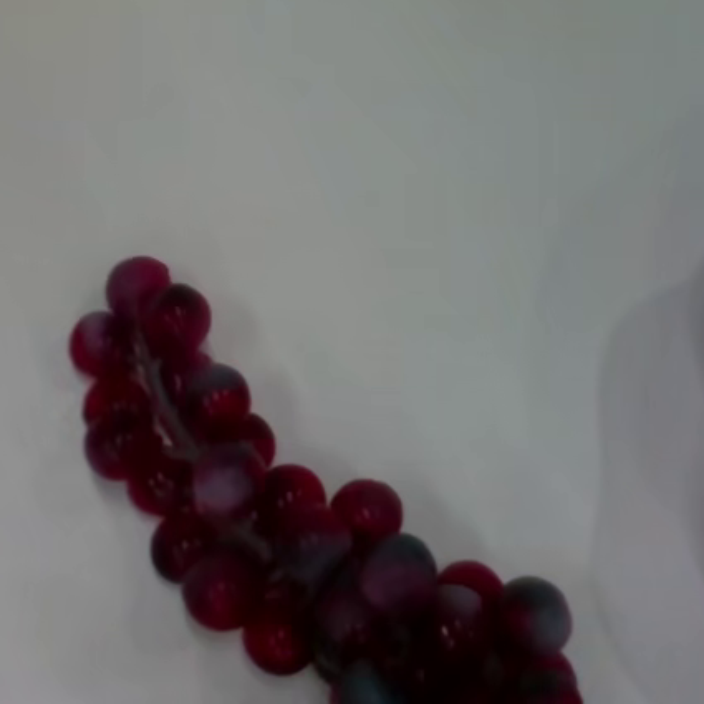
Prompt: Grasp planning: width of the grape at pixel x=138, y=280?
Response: 1.6 cm

